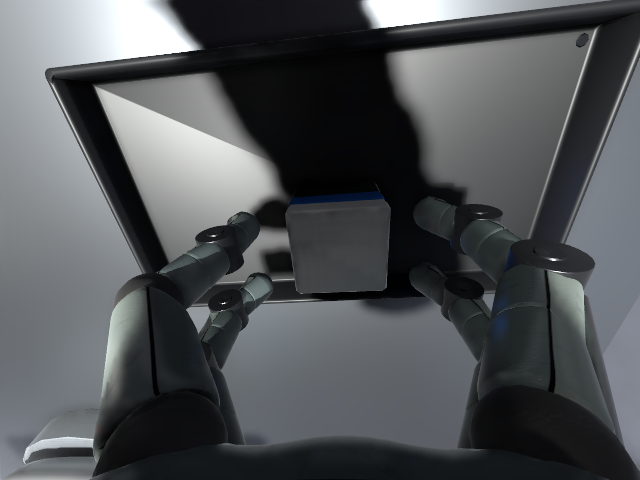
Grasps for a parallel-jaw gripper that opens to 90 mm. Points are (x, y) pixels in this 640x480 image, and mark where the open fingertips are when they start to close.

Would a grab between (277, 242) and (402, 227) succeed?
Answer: Yes

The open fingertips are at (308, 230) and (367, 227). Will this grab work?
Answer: No

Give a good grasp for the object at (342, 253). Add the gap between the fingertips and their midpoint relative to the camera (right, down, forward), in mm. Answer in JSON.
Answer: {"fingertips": [[278, 232], [398, 225]], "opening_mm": 73, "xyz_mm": [11, -7, 156]}

